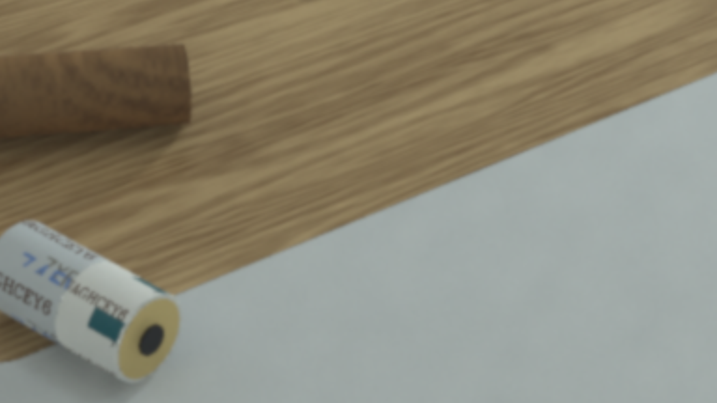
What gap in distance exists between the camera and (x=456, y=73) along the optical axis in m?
0.744

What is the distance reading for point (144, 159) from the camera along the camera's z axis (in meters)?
0.695

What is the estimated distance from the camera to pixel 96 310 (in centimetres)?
59.6

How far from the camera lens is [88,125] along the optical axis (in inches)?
27.38

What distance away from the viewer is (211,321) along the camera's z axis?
631 millimetres

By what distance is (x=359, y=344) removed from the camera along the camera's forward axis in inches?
24.63

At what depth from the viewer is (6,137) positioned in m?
0.695

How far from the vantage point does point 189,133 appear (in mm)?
708
